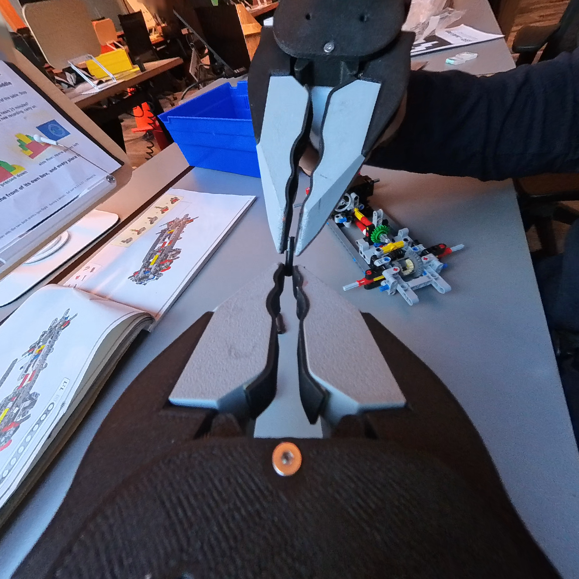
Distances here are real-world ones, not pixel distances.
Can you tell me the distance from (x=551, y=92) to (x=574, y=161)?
7.6 centimetres

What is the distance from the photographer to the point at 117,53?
1.706 meters

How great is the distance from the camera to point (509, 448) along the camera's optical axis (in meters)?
0.162

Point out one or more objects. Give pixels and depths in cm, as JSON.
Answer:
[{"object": "counter", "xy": [469, 360], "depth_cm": 20.0}]

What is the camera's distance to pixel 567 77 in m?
0.221

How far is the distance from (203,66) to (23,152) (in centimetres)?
323.6

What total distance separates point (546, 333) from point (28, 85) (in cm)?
68.7

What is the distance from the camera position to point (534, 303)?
221 millimetres

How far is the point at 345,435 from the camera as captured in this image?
5.7cm

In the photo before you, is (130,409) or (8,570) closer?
(130,409)

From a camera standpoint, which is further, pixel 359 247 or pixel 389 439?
pixel 359 247

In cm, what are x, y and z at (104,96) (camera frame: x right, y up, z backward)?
(-103.6, 108.0, -136.3)

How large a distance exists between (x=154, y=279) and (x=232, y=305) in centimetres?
27.5

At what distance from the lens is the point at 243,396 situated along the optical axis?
0.219ft

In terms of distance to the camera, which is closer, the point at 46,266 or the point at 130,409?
the point at 130,409

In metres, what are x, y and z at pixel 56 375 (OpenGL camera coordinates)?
(-0.221, -0.082, -0.230)

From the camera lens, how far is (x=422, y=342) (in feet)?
0.711

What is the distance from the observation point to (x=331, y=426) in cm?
7.4
